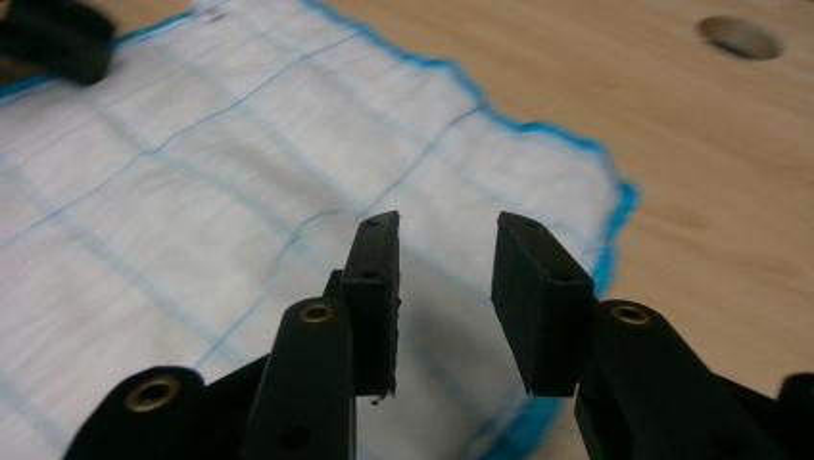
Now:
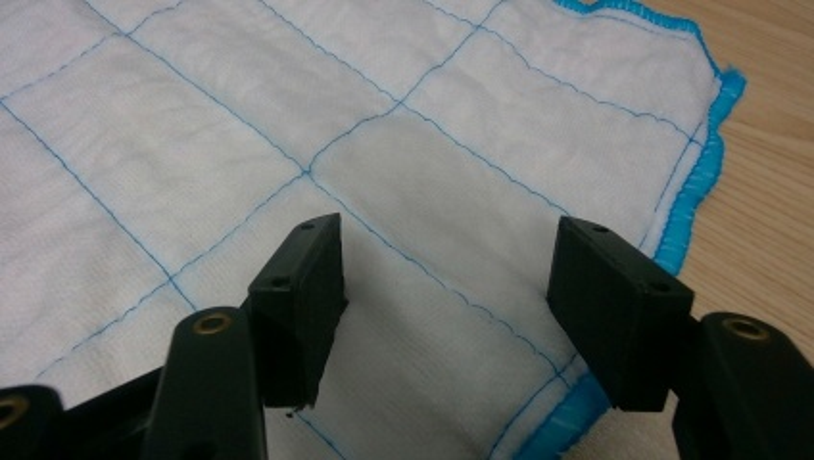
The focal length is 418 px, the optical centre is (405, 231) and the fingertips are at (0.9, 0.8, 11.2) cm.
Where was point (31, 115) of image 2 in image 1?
[84, 223]
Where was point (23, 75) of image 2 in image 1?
[76, 189]
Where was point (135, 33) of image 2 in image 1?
[161, 151]
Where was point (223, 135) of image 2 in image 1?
[231, 219]
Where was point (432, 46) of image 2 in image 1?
[394, 164]
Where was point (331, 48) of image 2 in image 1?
[314, 165]
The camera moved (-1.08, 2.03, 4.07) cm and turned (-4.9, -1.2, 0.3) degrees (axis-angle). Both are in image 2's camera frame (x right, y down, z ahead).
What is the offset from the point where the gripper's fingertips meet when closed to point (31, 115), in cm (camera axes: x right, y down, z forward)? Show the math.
Match in image 1: (84, 223)
Lens distortion: small
Without the rotation = (84, 223) rotated by (4.9, 1.2, -0.3) degrees = (96, 189)
Shift in y = 189 - 115 = 74 px
Pixels from centre = 189 - 231 = -42 px
Depth = (focal length × move down - pixels from centre × move ahead) / shift = (418 × 2.03 - (-42) × 4.07) / 74 = (848.54 - (-170.94)) / 74 = 1019.48 / 74 = 13.8 cm
Right of the camera ≈ -12.5 cm
Down from the camera ≈ -3.9 cm
Offset = (right, down, depth) - fingertips = (-12.5, -3.9, 13.8) - (0.9, 0.8, 11.2) = (-13.4, -4.7, 2.6) cm
If I closed now, would that point be between the fingertips? no
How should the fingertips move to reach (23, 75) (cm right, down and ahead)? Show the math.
Match in image 1: (76, 189)
Lens distortion: small
Without the rotation = (76, 189) rotated by (4.9, 1.2, -0.3) degrees = (86, 155)
Shift in y = 155 - 75 = 80 px
Pixels from centre = 155 - 231 = -76 px
Depth = (focal length × move down - pixels from centre × move ahead) / shift = (418 × 2.03 - (-76) × 4.07) / 80 = (848.54 - (-309.32)) / 80 = 1157.86 / 80 = 14.5 cm
Right of the camera = (x - centre x) × depth / focal length = (23 - 405) × 14.5 / 418 = -13.3 cm
Down from the camera = (y - centre y) × depth / focal length = (75 - 231) × 14.5 / 418 = -5.4 cm
Offset = (right, down, depth) - fingertips = (-13.3, -5.4, 14.5) - (0.9, 0.8, 11.2) = (-14.2, -6.2, 3.3) cm
If I closed now, would that point be between the fingertips? no
